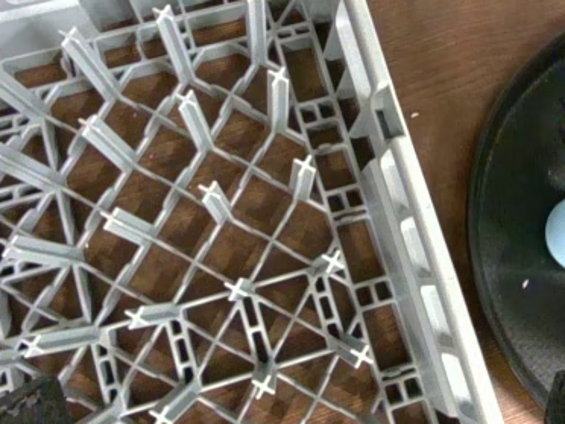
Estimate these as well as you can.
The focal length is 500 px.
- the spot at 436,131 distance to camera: 37.2 cm
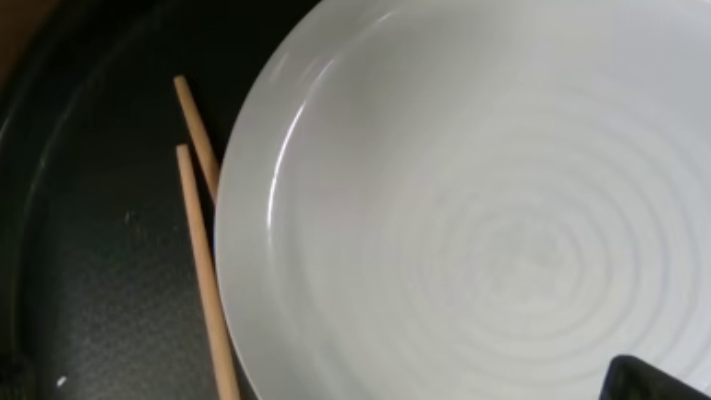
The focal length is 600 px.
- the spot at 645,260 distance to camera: 16.9 cm
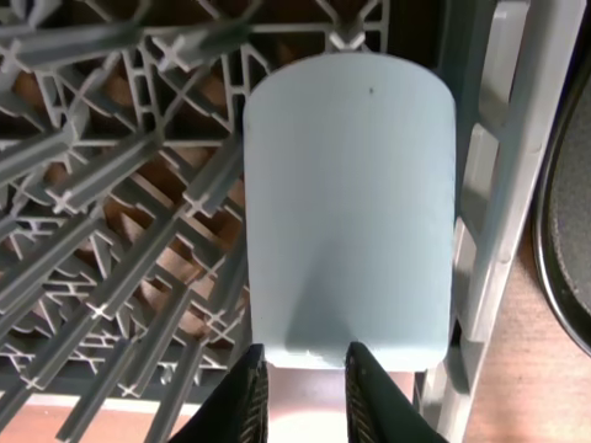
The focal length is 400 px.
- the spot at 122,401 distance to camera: 31.9 cm
